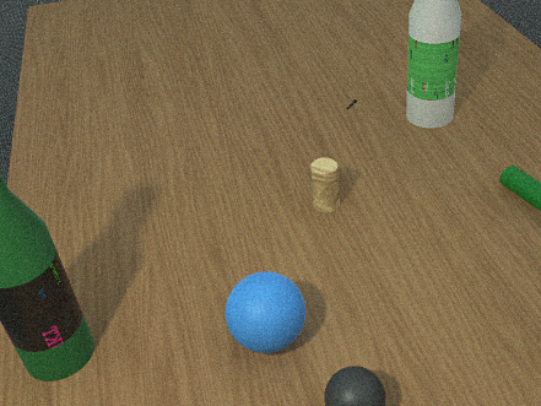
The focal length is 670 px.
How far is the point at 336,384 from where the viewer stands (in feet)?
1.64

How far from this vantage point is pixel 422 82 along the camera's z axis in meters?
0.79

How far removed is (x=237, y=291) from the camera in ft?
1.84

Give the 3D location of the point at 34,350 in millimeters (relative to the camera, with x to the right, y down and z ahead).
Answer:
(-191, 120, 561)

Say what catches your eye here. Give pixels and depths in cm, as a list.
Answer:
- bottle (433, 37): 75.1 cm
- cylinder (325, 184): 69.6 cm

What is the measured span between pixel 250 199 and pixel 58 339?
0.27 m

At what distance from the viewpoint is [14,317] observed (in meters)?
0.54

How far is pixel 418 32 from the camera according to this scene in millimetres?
757

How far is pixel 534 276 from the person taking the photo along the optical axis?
0.62 m

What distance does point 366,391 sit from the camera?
1.614ft

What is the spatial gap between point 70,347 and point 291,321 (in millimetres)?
188

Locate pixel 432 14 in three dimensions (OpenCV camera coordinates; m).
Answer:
(0.182, -0.212, 0.739)

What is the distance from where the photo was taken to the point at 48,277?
531 millimetres
